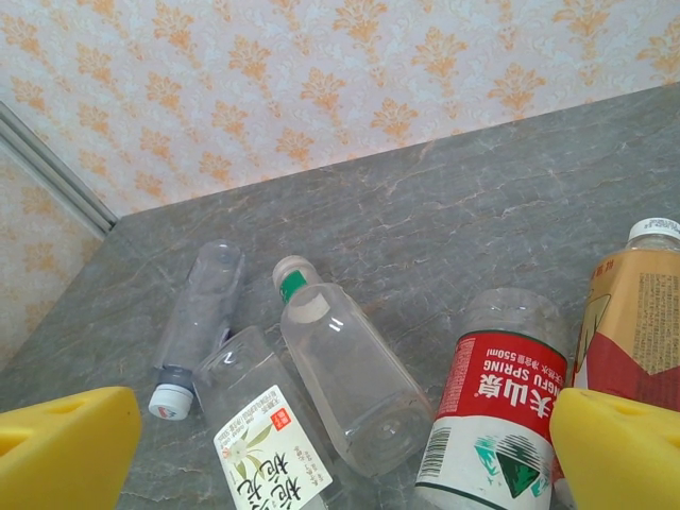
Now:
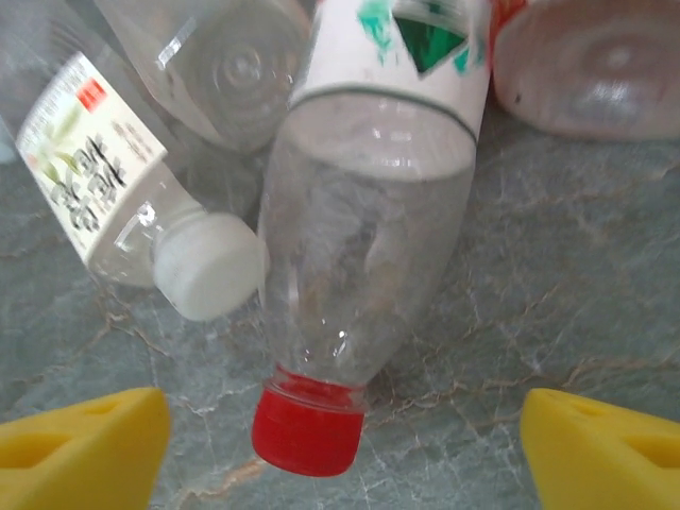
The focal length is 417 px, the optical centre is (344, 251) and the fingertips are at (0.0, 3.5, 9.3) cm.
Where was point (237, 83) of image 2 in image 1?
[381, 437]
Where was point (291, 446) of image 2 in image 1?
out of view
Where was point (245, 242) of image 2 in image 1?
out of view
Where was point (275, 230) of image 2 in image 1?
out of view
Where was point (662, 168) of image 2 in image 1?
out of view
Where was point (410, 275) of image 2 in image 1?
out of view
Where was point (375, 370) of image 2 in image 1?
out of view
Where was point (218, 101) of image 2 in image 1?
[367, 449]
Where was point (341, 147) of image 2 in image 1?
out of view
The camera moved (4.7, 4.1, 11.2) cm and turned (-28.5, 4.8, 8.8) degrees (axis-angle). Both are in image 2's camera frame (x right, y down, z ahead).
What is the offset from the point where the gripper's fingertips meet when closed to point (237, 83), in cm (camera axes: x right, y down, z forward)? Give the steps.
Match in image 1: (381, 437)
Lens distortion: small
Corrected for the turn = (381, 437) rotated by (28.5, -4.8, -8.8) degrees = (354, 214)
Disparity in y = 214 − 83 = 131 px
Pixels from centre = 214 − 251 = -37 px
Depth = (focal length × move down − pixels from centre × move ahead) ÷ disparity = (417 × 4.1 − (-37) × 11.2) ÷ 131 = (1709.7 − (-414.4)) ÷ 131 = 2124.1 ÷ 131 = 16.2 cm
Right of the camera = (x − centre x) × depth ÷ focal length = (237 − 344) × 16.2 ÷ 417 = -4.2 cm
Down from the camera = (y − centre y) × depth ÷ focal length = (83 − 251) × 16.2 ÷ 417 = -6.5 cm
Offset = (right, down, depth) − fingertips = (-4.2, -6.5, 16.2) − (0.0, 3.5, 9.3) = (-4.2, -10.0, 6.9) cm
Would the fingertips close on that exact spot? no
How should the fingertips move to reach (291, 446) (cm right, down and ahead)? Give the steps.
Match in image 1: out of view, so can't triangulate
Depth ≈ 10.9 cm
Right of the camera = (x − centre x) × depth ÷ focal length = (291 − 344) × 10.9 ÷ 417 = -1.4 cm
Down from the camera = (y − centre y) × depth ÷ focal length = (446 − 251) × 10.9 ÷ 417 = 5.1 cm
Offset = (right, down, depth) − fingertips = (-1.4, 5.1, 10.9) − (0.0, 3.5, 9.3) = (-1.4, 1.6, 1.6) cm
Would the fingertips close on that exact spot? no
